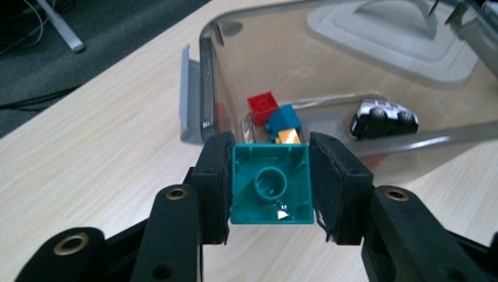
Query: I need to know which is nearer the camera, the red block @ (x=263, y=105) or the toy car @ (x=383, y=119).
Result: The closer one is the toy car.
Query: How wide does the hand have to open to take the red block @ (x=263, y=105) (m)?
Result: Best guess: 0.031 m.
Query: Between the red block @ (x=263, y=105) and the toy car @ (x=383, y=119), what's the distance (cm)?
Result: 13.4 cm
